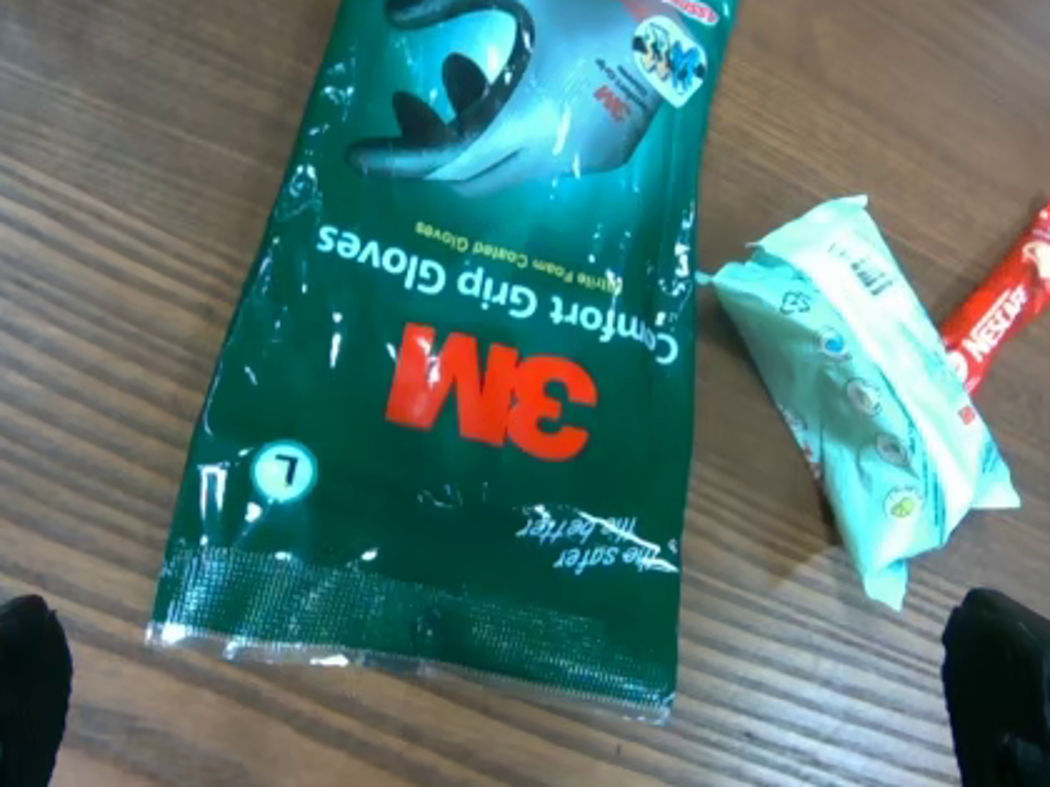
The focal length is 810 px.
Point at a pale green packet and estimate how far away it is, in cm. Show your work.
Location: (818, 301)
Endpoints: (785, 226), (944, 544)
Apparent size = √((944 − 785)² + (544 − 226)²) = 356 px
Physical size ≈ 11.2 cm
Depth = focal length × physical size / apparent size = 810 × 11.2 / 356 = 25.5 cm
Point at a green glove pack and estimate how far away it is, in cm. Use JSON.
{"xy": [431, 515], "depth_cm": 21.4}
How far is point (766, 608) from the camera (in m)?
0.261
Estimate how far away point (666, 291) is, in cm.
25.5
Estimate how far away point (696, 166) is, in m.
0.273
